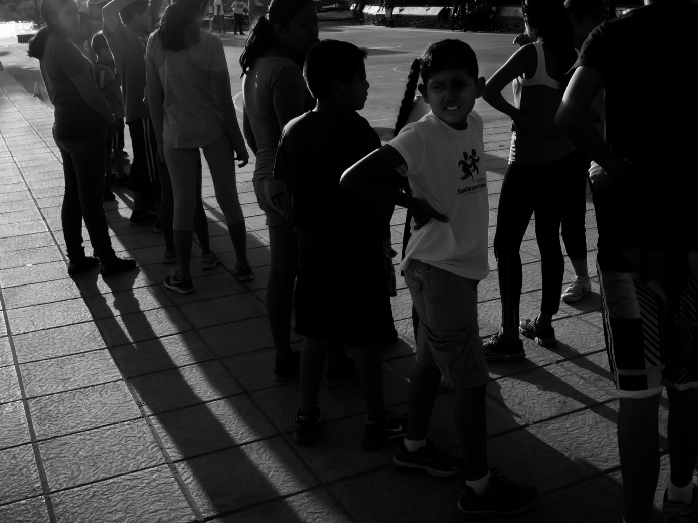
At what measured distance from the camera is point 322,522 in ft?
9.02

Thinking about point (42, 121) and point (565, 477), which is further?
point (42, 121)

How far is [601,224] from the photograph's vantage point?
232cm

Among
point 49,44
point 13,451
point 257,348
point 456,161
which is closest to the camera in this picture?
point 456,161

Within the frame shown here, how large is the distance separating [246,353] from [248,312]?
1.94ft

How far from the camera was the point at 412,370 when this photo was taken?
382 centimetres

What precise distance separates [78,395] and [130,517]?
3.60 feet

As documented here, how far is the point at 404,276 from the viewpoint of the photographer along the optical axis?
8.32ft

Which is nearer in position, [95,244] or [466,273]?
[466,273]

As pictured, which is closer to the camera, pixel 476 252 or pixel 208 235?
pixel 476 252

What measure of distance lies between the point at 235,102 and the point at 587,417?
37.1 ft

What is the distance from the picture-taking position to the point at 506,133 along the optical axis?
9.35 meters

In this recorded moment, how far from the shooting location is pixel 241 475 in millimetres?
3051

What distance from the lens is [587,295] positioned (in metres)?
4.62

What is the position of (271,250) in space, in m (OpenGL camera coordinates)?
(-0.35, 0.05, -3.72)

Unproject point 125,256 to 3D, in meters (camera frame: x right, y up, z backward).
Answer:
(-1.63, 0.04, -5.97)

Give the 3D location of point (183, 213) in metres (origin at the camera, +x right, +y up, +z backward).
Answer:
(-1.00, 0.29, -4.94)

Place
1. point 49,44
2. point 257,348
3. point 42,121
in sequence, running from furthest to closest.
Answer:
1. point 42,121
2. point 49,44
3. point 257,348

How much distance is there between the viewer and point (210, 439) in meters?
3.32

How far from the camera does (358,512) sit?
280 centimetres

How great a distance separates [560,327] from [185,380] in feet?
6.32

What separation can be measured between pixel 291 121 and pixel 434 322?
3.42 feet

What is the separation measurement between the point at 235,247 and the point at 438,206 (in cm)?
276
